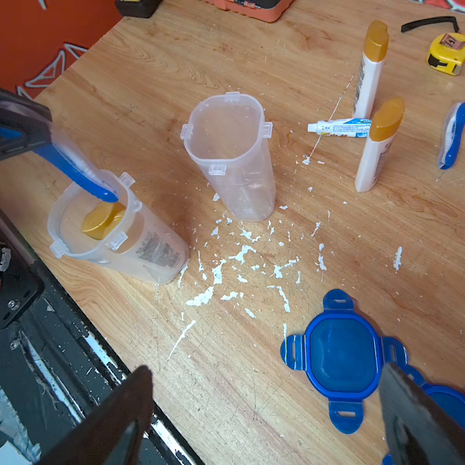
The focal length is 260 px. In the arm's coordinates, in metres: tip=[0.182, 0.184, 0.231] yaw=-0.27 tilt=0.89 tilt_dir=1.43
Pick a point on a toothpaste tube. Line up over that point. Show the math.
Toothpaste tube: pixel (346, 128)
Going straight down, the gripper lands at: (298, 363)
Offset right in the image ≈ 0.082 m
Offset up in the image ≈ 0.286 m
Image right, in the arm's axes = (cos(yaw), sin(yaw)) = (cos(-0.27), sin(-0.27)) = (0.964, -0.267)
Image up, in the arm's axes = (-sin(yaw), cos(yaw)) = (0.267, 0.964)
Move = offset right · image right + offset up · image up = 0.082 · (0.964, -0.267) + 0.286 · (0.267, 0.964) = (0.155, 0.254) m
Target = tip + move = (0.182, 0.184) + (0.155, 0.254) = (0.337, 0.438) m
Length of the move = √(0.155² + 0.254²) = 0.298 m
Already lined up (within 0.02 m)? 0.298 ≥ 0.02, so no
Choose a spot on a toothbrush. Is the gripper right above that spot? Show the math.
Toothbrush: pixel (461, 111)
Going straight down, the gripper lands at: (298, 363)
Offset right in the image ≈ 0.233 m
Offset up in the image ≈ 0.291 m
Image right, in the arm's axes = (cos(yaw), sin(yaw)) = (cos(-0.27), sin(-0.27)) = (0.964, -0.267)
Image up, in the arm's axes = (-sin(yaw), cos(yaw)) = (0.267, 0.964)
Move = offset right · image right + offset up · image up = 0.233 · (0.964, -0.267) + 0.291 · (0.267, 0.964) = (0.302, 0.218) m
Target = tip + move = (0.182, 0.184) + (0.302, 0.218) = (0.484, 0.402) m
Length of the move = √(0.302² + 0.218²) = 0.372 m
Lined up (within 0.02 m)? 0.372 ≥ 0.02, so no
